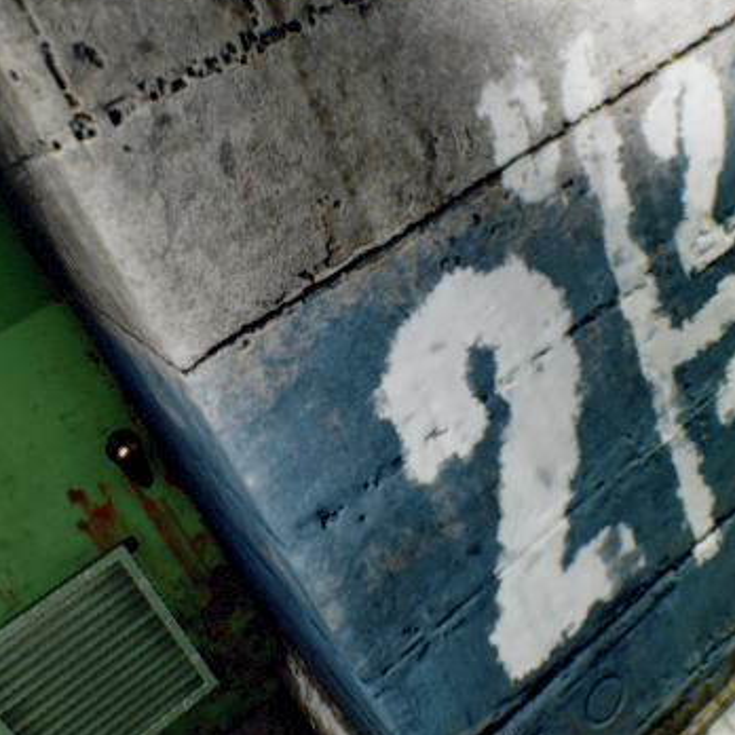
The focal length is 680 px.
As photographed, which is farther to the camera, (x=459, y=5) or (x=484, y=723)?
(x=484, y=723)

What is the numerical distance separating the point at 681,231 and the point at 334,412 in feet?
2.62

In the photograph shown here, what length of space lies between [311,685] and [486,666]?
3.60 ft

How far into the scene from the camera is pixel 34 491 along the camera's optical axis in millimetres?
1815

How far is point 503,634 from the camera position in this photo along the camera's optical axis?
137 cm

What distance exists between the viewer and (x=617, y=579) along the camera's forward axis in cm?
152

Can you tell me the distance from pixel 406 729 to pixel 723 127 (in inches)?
50.2

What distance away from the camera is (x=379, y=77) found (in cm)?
97

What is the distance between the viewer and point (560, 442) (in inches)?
52.6

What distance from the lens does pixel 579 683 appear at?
1522 mm

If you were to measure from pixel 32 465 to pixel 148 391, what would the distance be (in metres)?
0.56

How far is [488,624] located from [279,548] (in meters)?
0.47

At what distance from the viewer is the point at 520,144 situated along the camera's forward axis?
1.14 m

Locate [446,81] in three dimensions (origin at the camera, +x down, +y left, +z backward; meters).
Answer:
(-0.44, -0.11, -1.03)

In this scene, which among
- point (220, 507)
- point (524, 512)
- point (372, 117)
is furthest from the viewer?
point (220, 507)

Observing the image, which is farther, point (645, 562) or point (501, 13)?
point (645, 562)

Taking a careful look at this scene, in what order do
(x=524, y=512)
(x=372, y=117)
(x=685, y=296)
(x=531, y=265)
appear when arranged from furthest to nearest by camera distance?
(x=685, y=296)
(x=524, y=512)
(x=531, y=265)
(x=372, y=117)

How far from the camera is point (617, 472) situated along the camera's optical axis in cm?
144

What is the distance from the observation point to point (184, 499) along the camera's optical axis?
2.07 m

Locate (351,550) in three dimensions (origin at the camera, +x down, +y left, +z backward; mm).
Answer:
(296, 35, -1126)

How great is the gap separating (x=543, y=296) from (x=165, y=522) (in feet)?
4.53

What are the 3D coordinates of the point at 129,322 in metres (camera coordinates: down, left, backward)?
(-0.08, 0.40, -1.09)

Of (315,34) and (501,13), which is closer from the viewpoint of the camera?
(315,34)
